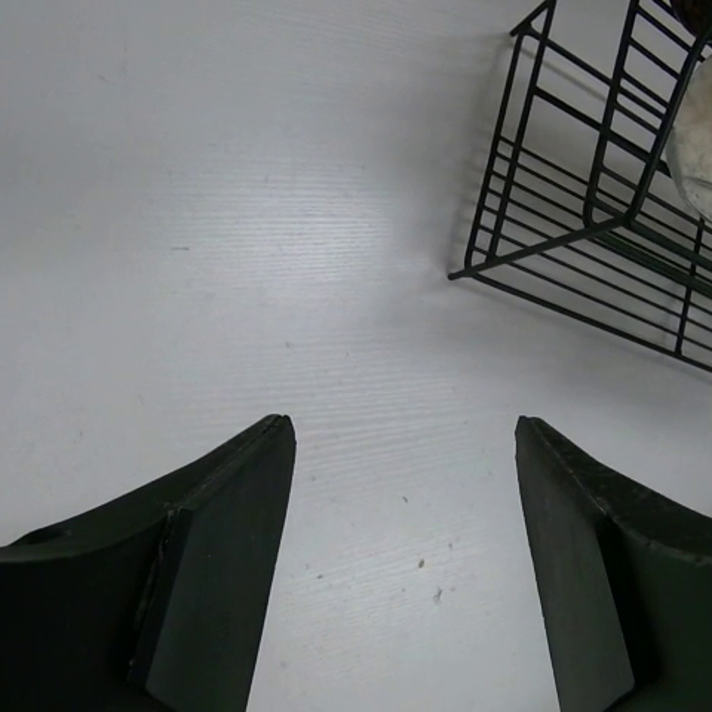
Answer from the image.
Could you tell me how far to the left or right the rack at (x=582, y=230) is from the fingers, in centimeters? right 8.3 cm
After a 6.7 cm push forward along its pointing axis, is the end effector still shy of the rack? Yes or no? yes
